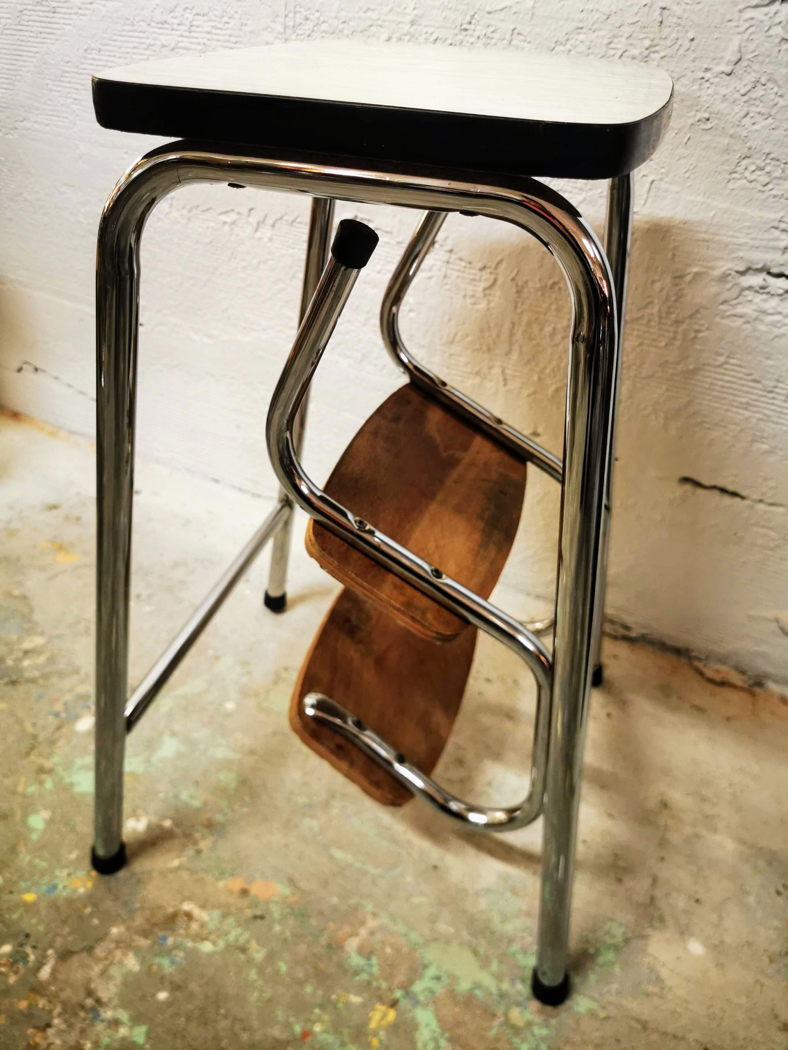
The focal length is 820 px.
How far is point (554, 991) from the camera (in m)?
0.661
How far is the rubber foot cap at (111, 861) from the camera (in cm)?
75.1
